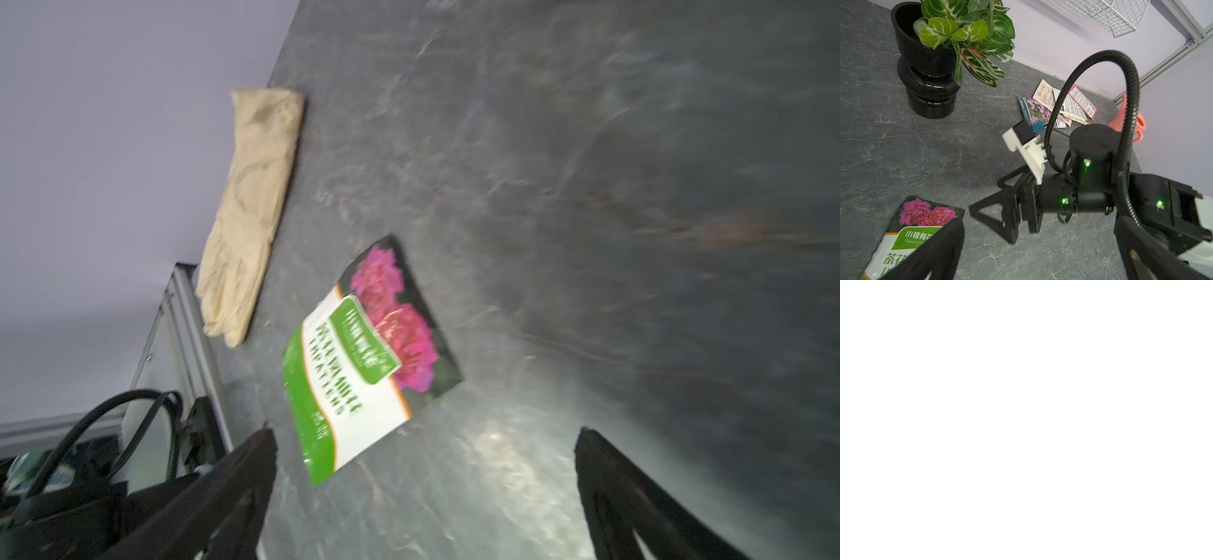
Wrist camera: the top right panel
Is the spot at pixel [858, 54] nearer to the camera than the green packet at [908, 232], or the other way round? Return JSON. -> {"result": "green packet at [908, 232]"}
I'd like to know how much farther the spot at pixel [925, 131] is than the spot at pixel [981, 76] from where the camera is. Report lengths in cm. Return JSON. -> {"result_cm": 13.0}
In this picture, how far from the camera is the leafy plant at [972, 32] (cm)? Return JSON. -> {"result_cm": 15.5}
What's the straight distance from the leafy plant at [972, 32] over to the green packet at [908, 232] (cm)? Return JSON. -> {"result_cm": 30.2}
Which sits closer to the camera, the spot at pixel [1150, 92] or the spot at pixel [862, 203], in this frame? Return JSON. -> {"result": "spot at pixel [862, 203]"}
Is it the spot at pixel [1021, 113] or the spot at pixel [1035, 171] that's closer to the camera? Return JSON. -> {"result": "spot at pixel [1035, 171]"}
